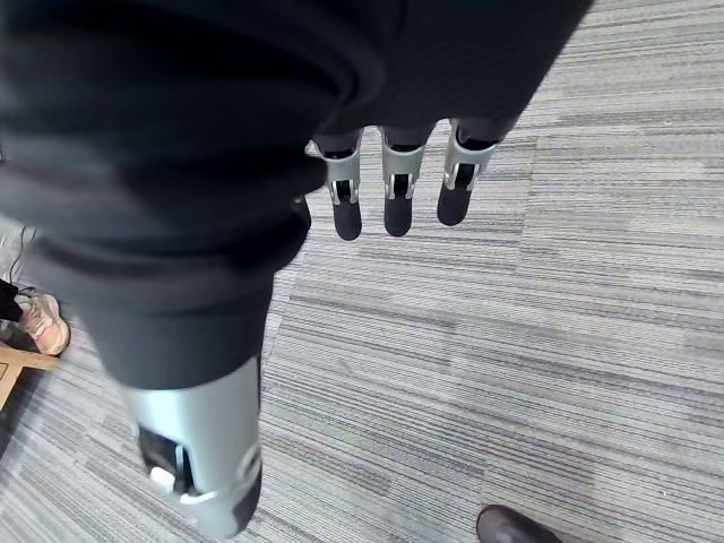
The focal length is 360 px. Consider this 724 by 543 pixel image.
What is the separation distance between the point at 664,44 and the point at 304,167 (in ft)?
2.77

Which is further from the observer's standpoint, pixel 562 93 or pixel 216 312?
pixel 562 93

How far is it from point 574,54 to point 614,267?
412mm

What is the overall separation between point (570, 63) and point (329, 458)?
31.61 inches

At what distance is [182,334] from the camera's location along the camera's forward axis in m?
0.06

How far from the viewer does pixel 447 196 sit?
0.17 meters

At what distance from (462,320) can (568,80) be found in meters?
0.47

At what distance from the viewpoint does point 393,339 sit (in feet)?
1.97

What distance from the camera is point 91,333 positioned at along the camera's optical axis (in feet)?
0.20

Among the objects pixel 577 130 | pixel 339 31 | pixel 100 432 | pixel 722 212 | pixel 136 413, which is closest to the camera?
pixel 339 31

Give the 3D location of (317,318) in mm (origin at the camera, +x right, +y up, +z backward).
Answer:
(-52, -56, -676)

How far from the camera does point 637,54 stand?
1.951ft

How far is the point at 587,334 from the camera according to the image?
498 mm

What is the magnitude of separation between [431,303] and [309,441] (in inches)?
12.19

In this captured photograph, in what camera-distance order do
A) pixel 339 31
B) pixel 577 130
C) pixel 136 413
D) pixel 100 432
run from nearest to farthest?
pixel 339 31 < pixel 136 413 < pixel 577 130 < pixel 100 432

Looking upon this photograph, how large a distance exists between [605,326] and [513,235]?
0.18m

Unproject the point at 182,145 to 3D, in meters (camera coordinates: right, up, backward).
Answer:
(-0.021, 0.019, -0.047)

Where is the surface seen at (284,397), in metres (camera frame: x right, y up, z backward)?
(-0.110, -0.198, -0.650)

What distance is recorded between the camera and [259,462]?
8.9 cm

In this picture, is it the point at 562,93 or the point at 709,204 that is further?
the point at 562,93

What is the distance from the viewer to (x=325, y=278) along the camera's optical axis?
69.7cm

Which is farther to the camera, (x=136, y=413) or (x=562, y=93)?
(x=562, y=93)

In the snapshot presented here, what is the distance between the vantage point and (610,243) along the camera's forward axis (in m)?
0.52
